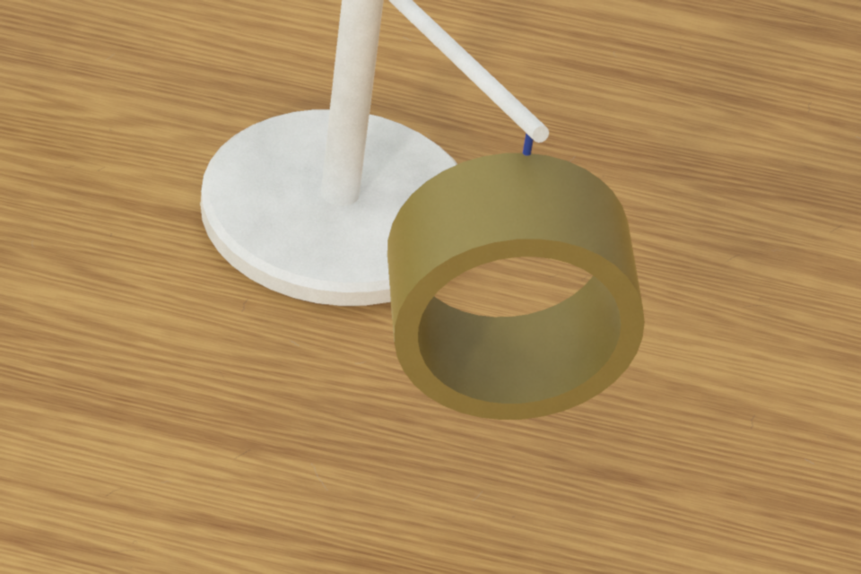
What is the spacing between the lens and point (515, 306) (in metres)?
1.241

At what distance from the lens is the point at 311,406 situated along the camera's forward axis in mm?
1181

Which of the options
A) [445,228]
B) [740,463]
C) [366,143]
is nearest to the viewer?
[445,228]

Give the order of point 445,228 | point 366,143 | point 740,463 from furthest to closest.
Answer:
point 366,143, point 740,463, point 445,228

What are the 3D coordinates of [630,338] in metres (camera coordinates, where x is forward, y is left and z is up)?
(1.045, -0.075, -0.019)

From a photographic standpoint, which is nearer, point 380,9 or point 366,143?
point 380,9

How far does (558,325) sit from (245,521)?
0.154 m

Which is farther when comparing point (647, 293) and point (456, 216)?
point (647, 293)

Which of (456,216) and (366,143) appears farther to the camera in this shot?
(366,143)

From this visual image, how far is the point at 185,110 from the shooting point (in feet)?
4.314

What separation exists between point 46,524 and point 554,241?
0.826ft

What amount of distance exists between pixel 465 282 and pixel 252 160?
0.375 feet

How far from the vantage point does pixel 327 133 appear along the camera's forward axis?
1236 mm

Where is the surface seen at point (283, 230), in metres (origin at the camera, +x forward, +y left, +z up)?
(1.239, 0.065, 0.025)

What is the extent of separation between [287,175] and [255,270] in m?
0.062

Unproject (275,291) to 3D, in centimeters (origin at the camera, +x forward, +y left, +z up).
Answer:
(122.6, 6.8, -0.2)

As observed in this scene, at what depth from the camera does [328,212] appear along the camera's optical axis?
1252mm

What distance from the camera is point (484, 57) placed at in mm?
1370

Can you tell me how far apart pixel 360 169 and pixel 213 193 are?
67 mm

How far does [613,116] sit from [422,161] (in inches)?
4.48

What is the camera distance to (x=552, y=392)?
1065 millimetres

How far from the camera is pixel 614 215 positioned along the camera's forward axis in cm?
104.6

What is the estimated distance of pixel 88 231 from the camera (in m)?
1.245
